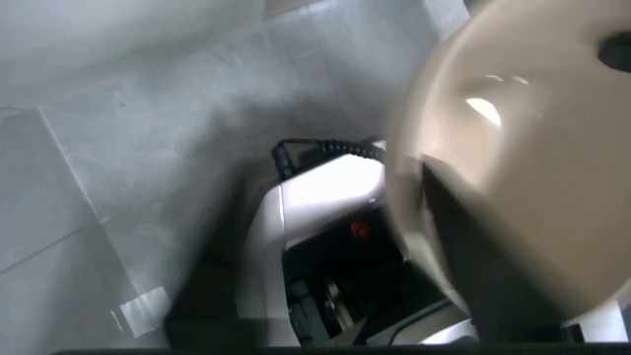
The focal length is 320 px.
i need the depth for the bowl at column 493, row 99
Give it in m. Number only.
Answer:
0.177
The point at column 281, row 232 vs the point at column 619, row 80: how much deeper into the scene is the first, in m? Number only.
Answer:
0.341
I'm trying to figure out if the point at column 373, row 184 or the point at column 585, row 57 is closer to the camera. Which?
Answer:
point at column 585, row 57
